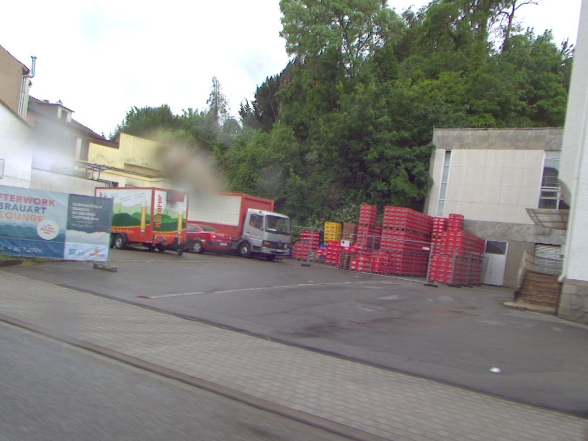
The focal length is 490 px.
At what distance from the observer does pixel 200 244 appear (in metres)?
23.5

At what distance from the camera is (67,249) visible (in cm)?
1364

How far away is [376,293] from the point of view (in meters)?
16.2

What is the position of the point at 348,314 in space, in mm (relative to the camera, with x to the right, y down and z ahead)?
(1255, 2070, 10990)

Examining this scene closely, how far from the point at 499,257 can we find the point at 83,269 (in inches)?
1159

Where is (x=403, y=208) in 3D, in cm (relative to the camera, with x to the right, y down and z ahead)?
(855, -89, 3778)

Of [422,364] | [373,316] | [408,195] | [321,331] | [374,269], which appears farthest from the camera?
[408,195]

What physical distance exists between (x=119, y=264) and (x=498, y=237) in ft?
91.6

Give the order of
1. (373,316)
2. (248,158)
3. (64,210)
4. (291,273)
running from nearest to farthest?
(373,316)
(64,210)
(291,273)
(248,158)

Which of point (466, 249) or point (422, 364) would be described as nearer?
point (422, 364)

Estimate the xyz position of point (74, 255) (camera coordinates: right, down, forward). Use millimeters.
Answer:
(-6177, 949, 13702)

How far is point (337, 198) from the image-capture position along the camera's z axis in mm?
39208

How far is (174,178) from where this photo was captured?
51.5m

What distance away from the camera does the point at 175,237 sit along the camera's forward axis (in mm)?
21353

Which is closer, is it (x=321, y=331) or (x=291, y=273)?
(x=321, y=331)

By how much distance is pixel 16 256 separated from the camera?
13.2 metres

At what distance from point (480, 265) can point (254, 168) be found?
71.0 feet

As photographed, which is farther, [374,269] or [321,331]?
[374,269]

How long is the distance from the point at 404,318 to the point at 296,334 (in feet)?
12.8

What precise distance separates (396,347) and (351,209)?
3000cm

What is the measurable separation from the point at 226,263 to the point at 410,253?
1648cm

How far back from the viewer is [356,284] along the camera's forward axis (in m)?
19.4

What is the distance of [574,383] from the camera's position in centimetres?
681
